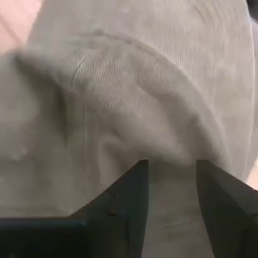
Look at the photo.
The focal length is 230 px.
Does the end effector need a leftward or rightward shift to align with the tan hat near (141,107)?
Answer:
Left
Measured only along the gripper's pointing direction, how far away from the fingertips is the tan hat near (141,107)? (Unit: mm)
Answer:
8 mm
